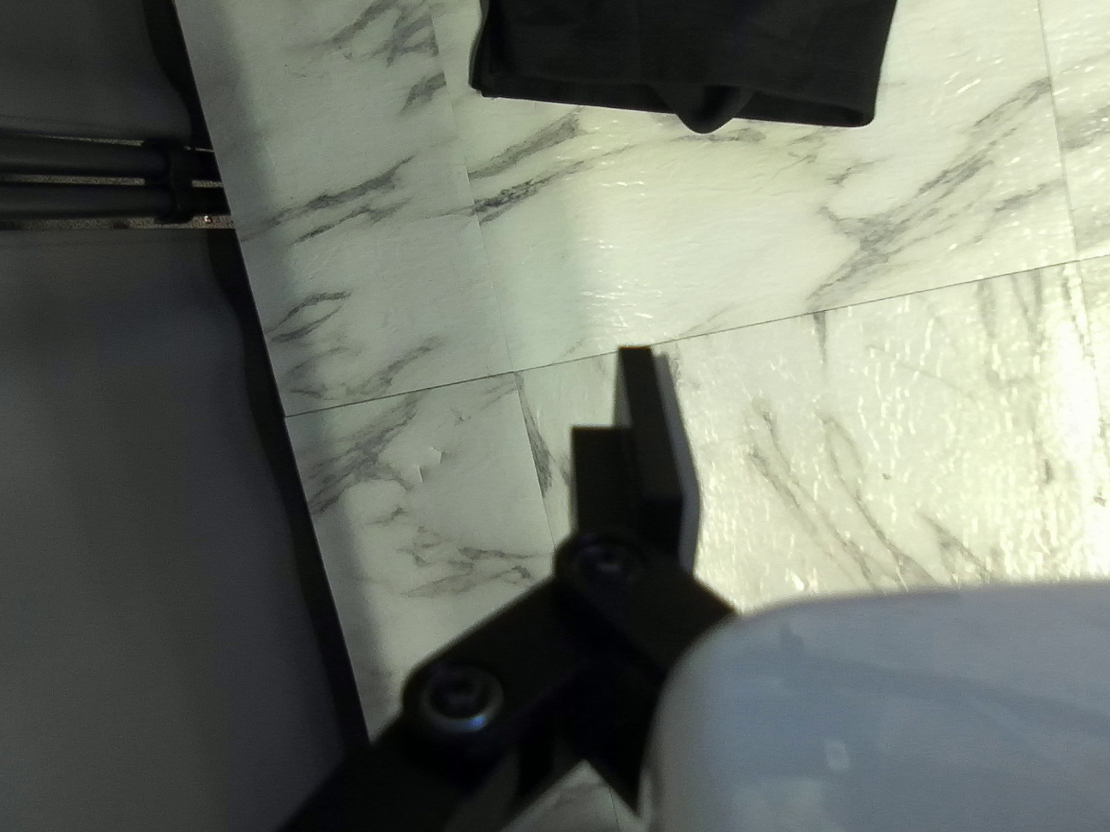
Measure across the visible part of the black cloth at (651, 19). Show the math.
Physical size ≈ 21.4 cm
Edge pixels: (485, 19), (891, 19)
Apparent size = 891 - 485 = 406 px
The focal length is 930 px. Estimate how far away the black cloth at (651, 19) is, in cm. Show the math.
Distance from the camera = focal length × physical size / apparent size = 930 × 21.4 / 406 = 49.0 cm
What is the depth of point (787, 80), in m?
0.464
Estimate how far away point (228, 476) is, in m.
0.564
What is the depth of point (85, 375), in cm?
47.5
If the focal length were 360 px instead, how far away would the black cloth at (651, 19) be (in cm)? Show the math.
Distance from the camera = focal length × physical size / apparent size = 360 × 21.4 / 406 = 19.0 cm
